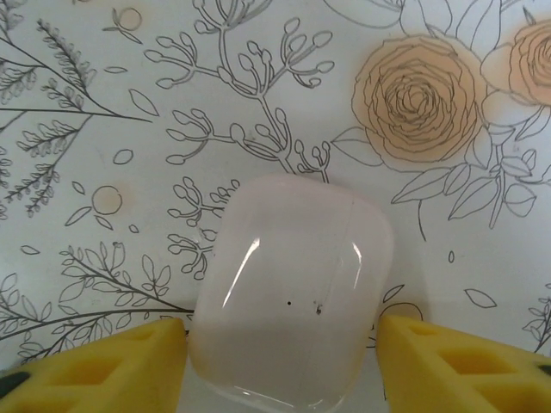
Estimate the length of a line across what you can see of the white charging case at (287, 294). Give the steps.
True size ≈ 4.9 cm
Edges: (207, 271), (373, 319)
Size in pixels = √((373 - 207)² + (319 - 271)²) = 173 px
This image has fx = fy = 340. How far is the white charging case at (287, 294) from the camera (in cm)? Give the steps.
Distance = focal length × true size / size in pixels = 340 × 4.9 / 173 = 9.6 cm
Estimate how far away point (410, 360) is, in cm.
7.3
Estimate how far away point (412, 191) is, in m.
0.098
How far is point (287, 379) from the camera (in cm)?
9.1
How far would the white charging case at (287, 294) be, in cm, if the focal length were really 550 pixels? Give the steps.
Distance = focal length × true size / size in pixels = 550 × 4.9 / 173 = 15.6 cm
